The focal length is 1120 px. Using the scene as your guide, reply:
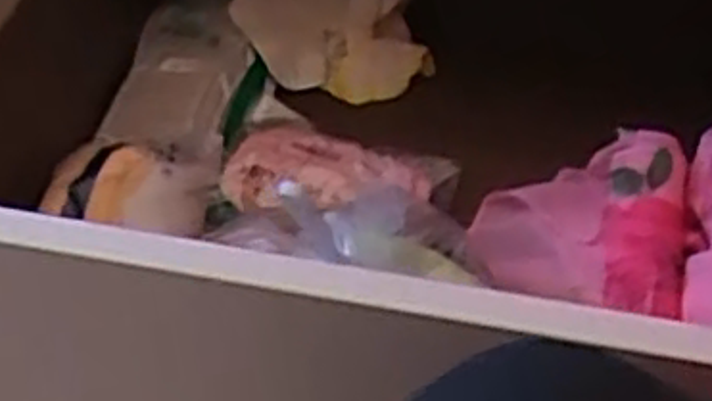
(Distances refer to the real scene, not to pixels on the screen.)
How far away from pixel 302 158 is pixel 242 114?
6.8cm

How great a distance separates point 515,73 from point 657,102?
0.123 metres

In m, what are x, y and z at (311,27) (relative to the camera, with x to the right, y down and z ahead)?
(-0.035, -0.136, 0.885)

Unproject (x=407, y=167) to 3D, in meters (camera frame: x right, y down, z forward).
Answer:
(0.036, -0.023, 0.784)

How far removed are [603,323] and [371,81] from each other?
0.471 meters

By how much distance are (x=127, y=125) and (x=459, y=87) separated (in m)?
0.254

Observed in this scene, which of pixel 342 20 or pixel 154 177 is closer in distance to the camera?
pixel 154 177

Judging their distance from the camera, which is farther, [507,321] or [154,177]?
[154,177]

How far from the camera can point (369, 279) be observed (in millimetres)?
446

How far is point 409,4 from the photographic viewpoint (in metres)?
0.868

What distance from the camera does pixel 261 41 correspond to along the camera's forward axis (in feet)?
2.874

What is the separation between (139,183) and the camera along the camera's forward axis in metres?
0.704

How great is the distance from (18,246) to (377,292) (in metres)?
0.152

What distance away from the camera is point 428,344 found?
44.9 centimetres

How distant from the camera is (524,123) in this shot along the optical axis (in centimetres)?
86.3

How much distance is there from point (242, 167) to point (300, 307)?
35.0 cm

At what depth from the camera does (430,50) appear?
2.886 ft

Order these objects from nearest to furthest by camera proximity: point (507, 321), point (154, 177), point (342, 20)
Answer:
point (507, 321)
point (154, 177)
point (342, 20)

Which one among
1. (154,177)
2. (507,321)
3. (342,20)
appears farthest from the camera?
(342,20)

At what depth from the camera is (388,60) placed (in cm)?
87.9

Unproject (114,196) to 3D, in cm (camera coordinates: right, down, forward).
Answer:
(-15.0, -0.2, 69.8)

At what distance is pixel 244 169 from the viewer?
2.609 feet

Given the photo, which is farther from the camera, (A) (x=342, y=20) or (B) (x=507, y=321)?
(A) (x=342, y=20)
